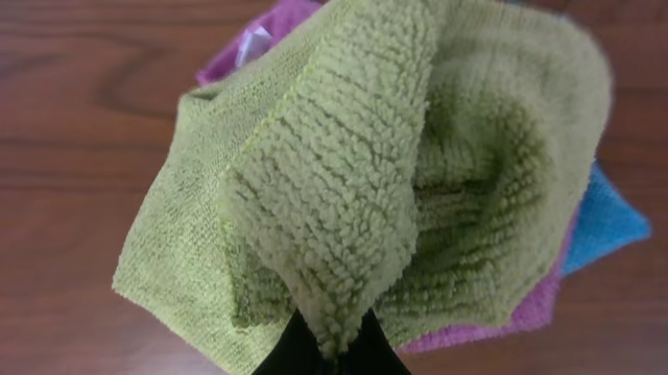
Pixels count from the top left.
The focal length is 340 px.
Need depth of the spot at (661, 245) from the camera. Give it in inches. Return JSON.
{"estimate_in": 7.3}
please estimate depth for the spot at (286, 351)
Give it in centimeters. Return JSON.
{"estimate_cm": 5.9}
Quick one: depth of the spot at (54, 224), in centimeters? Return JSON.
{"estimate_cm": 20.8}
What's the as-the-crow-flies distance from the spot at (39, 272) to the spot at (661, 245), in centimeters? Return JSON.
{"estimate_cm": 36.1}
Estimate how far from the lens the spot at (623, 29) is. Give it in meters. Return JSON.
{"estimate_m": 0.204}
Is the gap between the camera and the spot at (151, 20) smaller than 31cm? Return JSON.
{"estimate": true}
